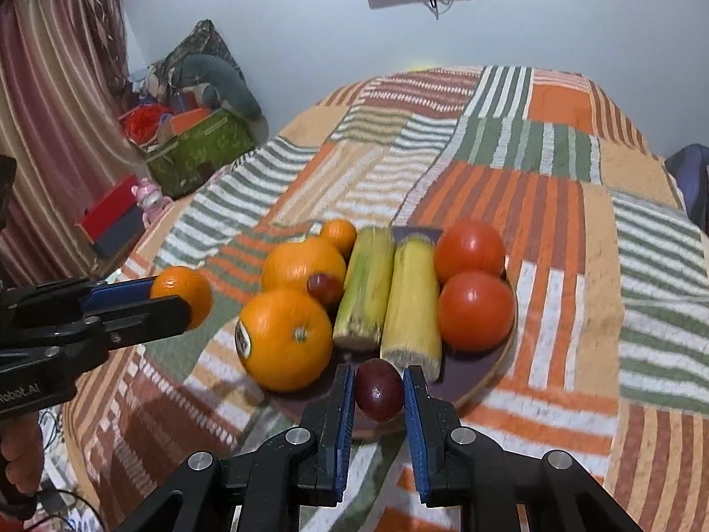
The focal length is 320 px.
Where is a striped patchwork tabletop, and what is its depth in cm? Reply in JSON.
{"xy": [555, 205], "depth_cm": 27.6}
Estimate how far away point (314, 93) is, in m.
1.282
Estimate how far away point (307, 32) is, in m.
1.023
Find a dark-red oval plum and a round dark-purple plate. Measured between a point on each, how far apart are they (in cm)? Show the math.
Dark-red oval plum: pixel (380, 390), depth ≈ 11.2 cm
Round dark-purple plate: pixel (480, 377), depth ≈ 16.4 cm
Offset across the image ≈ 5.6 cm
Depth offset = 16.4 - 11.2 = 5.2 cm
Straight-line distance = sqrt(offset across the image^2 + depth offset^2) = sqrt(5.6^2 + 5.2^2) = 7.6 cm
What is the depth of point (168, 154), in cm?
120.0
